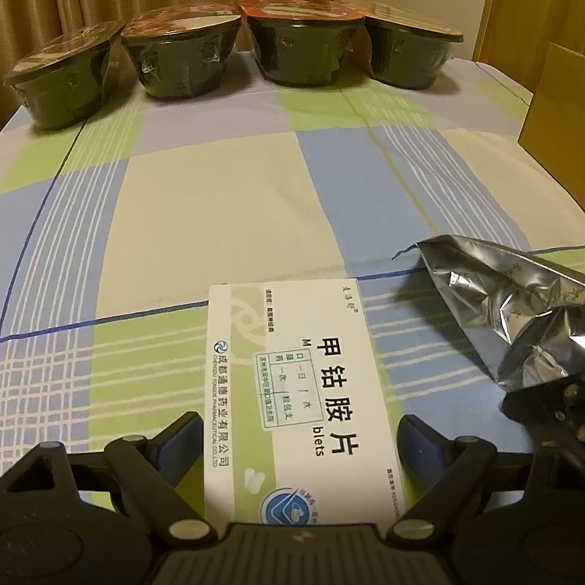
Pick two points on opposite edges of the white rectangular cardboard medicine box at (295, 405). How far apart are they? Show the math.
Physical size: about 7.0 cm
Opposite edges: (205, 406), (385, 405)
Size in the image = sqrt((385 - 205)^2 + (406 - 405)^2) = 180 px
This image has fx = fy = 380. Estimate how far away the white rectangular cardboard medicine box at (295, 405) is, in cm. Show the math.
Distance from the camera = focal length * physical size / size in the image = 380 * 7.0 / 180 = 14.8 cm
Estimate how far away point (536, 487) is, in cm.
6.8
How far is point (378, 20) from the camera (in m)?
0.315
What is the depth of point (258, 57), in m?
0.361
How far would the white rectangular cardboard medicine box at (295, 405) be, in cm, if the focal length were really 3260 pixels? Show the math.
Distance from the camera = focal length * physical size / size in the image = 3260 * 7.0 / 180 = 126.8 cm
